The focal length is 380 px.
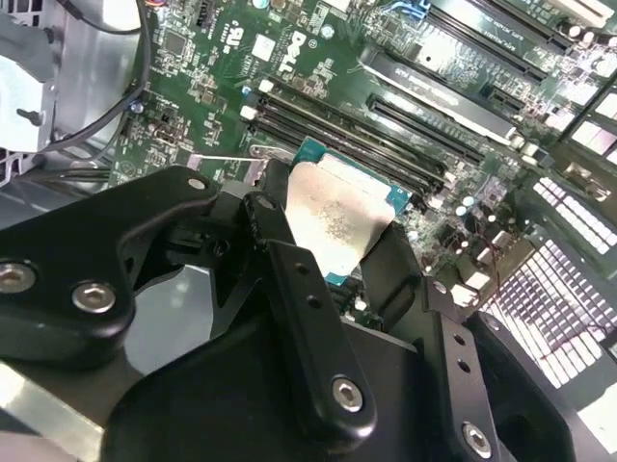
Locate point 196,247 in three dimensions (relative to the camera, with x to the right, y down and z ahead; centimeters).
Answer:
(-3.1, 0.5, 10.6)

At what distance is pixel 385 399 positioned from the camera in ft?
0.243

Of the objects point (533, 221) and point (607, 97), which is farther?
point (533, 221)

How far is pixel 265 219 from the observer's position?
0.344 feet

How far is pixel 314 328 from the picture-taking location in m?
0.071

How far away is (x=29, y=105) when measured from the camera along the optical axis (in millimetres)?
187

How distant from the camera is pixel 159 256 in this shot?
0.326 feet

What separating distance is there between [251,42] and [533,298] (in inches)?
10.03

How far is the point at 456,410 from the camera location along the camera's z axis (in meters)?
0.071

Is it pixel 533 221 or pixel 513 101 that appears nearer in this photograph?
pixel 513 101

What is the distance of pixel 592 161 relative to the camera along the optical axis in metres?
0.234

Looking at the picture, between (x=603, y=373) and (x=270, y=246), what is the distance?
0.196 meters

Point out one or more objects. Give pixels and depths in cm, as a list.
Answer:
- cpu [333,217]: 14.0 cm

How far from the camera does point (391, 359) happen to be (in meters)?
0.086

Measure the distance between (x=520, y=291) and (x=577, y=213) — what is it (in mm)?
72

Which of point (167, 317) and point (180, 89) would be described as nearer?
point (180, 89)

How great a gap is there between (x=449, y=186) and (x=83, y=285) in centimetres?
26.0

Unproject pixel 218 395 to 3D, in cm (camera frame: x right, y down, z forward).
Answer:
(-1.4, 2.7, 6.0)
